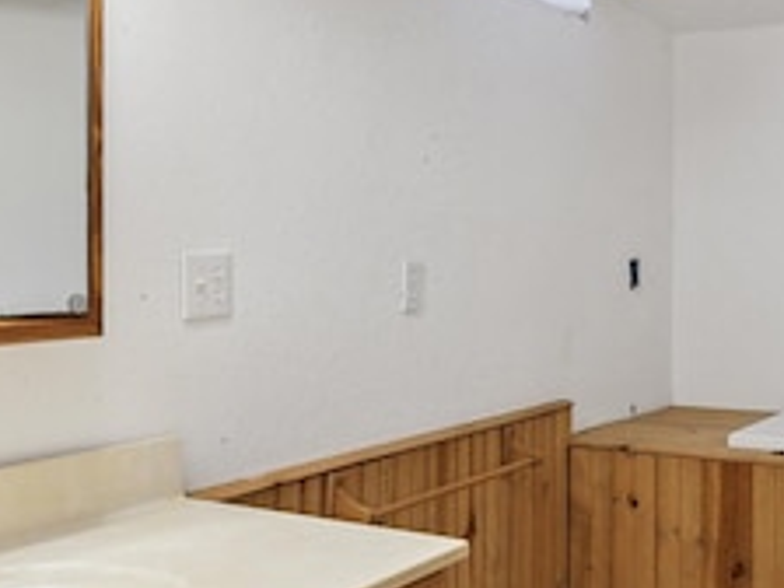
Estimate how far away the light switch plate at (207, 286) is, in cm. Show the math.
Edges: (207, 249), (207, 323)
Real size ≈ 12.8 cm
Apparent size = 323 − 249 = 74 px
Focal length ≈ 1120 px
Distance = focal length × real size / apparent size = 1120 × 12.8 / 74 = 193.7 cm
